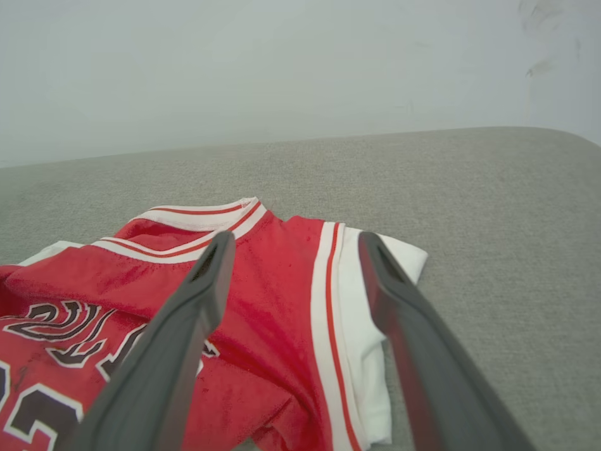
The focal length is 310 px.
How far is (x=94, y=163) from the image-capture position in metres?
0.44

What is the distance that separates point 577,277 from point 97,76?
728mm

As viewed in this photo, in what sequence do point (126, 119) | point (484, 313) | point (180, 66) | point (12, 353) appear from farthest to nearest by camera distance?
1. point (126, 119)
2. point (180, 66)
3. point (484, 313)
4. point (12, 353)

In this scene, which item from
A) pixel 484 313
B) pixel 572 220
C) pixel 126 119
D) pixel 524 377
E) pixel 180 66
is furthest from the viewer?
pixel 126 119

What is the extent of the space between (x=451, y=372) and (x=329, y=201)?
241mm

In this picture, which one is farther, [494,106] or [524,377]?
[494,106]

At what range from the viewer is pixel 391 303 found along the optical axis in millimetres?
81

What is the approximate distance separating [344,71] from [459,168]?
0.970 ft

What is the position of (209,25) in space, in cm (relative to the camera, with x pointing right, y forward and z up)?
(-14.7, 48.7, 32.5)

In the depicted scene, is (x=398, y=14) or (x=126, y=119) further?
(x=126, y=119)

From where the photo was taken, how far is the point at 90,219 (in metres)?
0.31

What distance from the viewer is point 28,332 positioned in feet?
0.55

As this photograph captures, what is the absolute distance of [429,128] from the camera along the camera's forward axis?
57.9 centimetres

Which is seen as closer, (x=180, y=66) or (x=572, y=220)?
(x=572, y=220)

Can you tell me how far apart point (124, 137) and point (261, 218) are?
518 mm

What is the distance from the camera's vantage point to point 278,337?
186 millimetres

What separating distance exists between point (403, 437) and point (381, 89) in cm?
52.4

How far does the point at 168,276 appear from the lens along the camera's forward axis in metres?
0.21

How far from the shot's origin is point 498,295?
211 millimetres

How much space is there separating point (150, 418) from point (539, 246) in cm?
28.2

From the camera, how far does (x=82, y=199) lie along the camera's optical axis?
350 mm

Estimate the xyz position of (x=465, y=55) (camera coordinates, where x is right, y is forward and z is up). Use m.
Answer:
(0.269, 0.499, 0.277)

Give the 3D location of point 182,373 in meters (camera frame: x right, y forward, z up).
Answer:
(-0.025, 0.065, -0.032)
